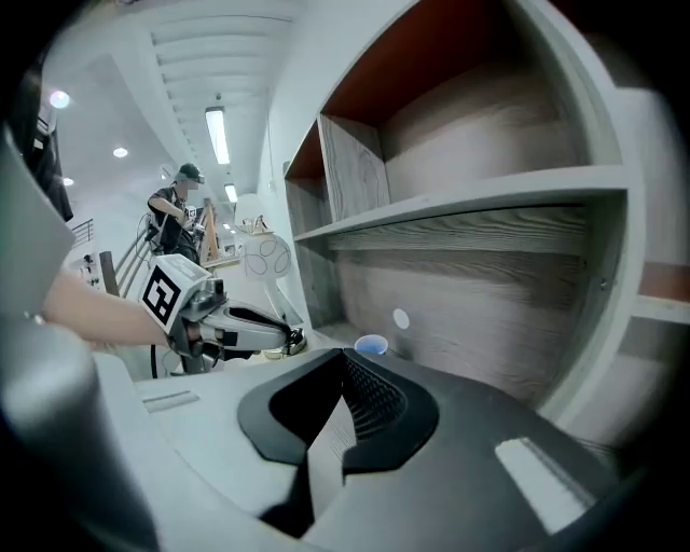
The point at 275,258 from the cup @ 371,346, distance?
Straight line: 304 mm.

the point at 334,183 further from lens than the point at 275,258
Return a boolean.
false

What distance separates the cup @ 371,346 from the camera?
Close to 359 mm.

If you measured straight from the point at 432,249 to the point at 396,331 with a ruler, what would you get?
It comes to 231 mm.

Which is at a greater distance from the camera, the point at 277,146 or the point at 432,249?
The point at 277,146, it's more distant.

